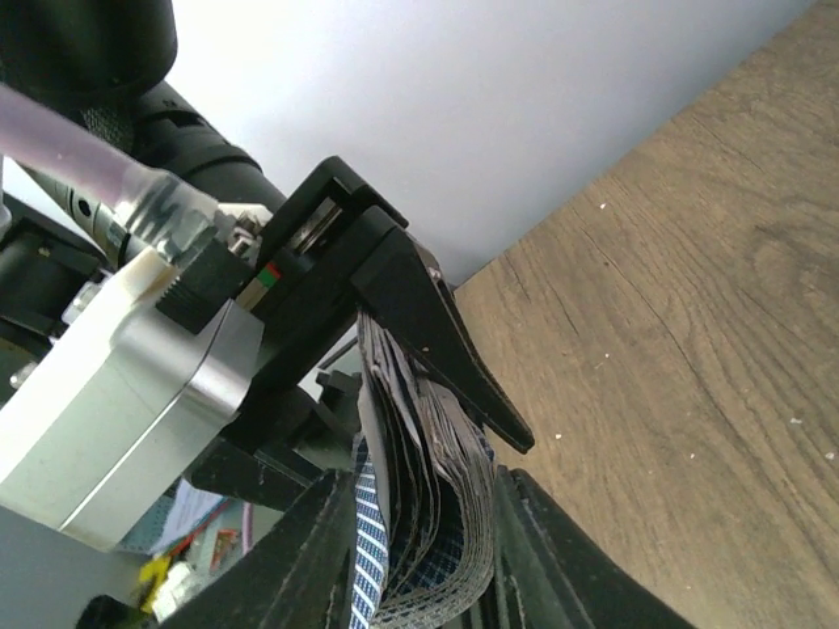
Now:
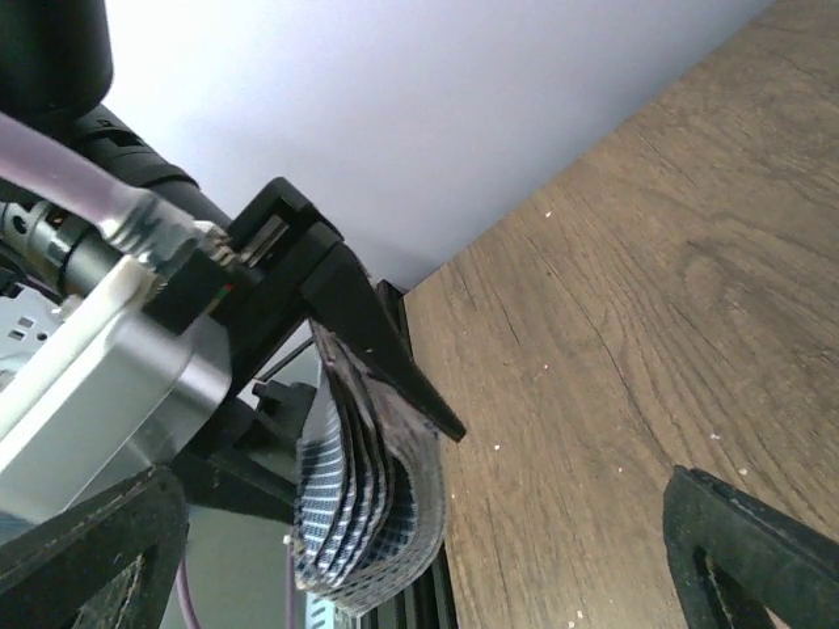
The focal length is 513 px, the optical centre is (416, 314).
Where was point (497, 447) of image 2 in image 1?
[558, 436]
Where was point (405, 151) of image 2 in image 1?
[456, 147]
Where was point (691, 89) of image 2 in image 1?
[753, 75]
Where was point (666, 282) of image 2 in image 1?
[734, 268]
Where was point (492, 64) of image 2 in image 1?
[544, 58]
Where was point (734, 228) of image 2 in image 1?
[807, 211]
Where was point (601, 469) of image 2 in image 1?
[671, 456]
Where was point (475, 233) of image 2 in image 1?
[524, 229]
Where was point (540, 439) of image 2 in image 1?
[604, 427]
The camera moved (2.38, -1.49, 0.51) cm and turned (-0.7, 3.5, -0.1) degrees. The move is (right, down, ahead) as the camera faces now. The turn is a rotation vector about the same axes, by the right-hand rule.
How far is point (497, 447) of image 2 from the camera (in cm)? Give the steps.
In image 1: (558, 436)
Lens distortion: small
Corrected for the turn = (558, 436) rotated by (0.7, -3.5, 0.1) degrees = (524, 428)
Shift in x = 524 - 497 = 27 px
Pixels from centre = 524 - 416 = 108 px
Depth = (focal length × move right - pixels from centre × move ahead) / shift = (513 × 2.38 - 108 × 0.51) / 27 = (1220.94 - 55.08) / 27 = 1165.86 / 27 = 43.2 cm
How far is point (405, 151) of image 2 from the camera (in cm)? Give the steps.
In image 1: (456, 147)
Lens distortion: small
Corrected for the turn = (456, 147) rotated by (0.7, -3.5, 0.1) degrees = (425, 141)
Shift in x = 425 - 405 = 20 px
Pixels from centre = 425 - 416 = 9 px
Depth = (focal length × move right - pixels from centre × move ahead) / shift = (513 × 2.38 - 9 × 0.51) / 20 = (1220.94 - 4.59) / 20 = 1216.35 / 20 = 60.8 cm
